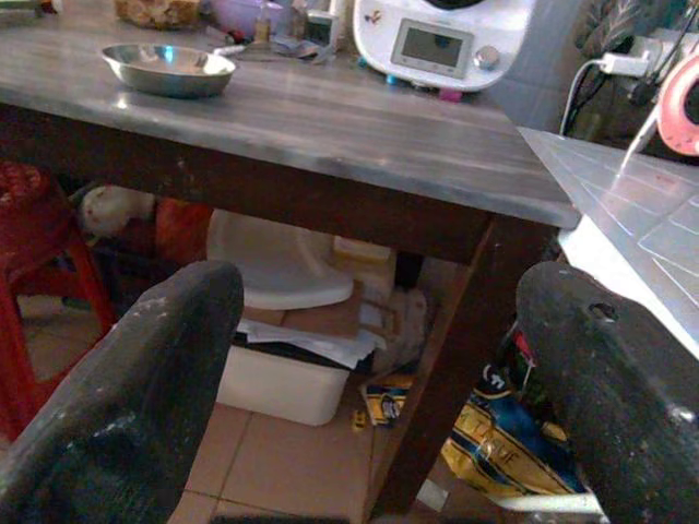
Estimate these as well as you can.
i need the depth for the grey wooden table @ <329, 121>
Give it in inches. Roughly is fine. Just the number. 19
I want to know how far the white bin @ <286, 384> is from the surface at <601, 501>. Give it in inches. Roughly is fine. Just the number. 35
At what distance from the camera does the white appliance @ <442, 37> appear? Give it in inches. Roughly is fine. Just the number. 28
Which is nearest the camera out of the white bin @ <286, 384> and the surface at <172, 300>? surface at <172, 300>
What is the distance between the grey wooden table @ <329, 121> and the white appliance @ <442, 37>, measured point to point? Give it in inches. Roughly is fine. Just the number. 14
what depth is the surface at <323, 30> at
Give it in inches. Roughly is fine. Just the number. 34
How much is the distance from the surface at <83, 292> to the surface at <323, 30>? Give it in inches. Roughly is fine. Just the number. 30
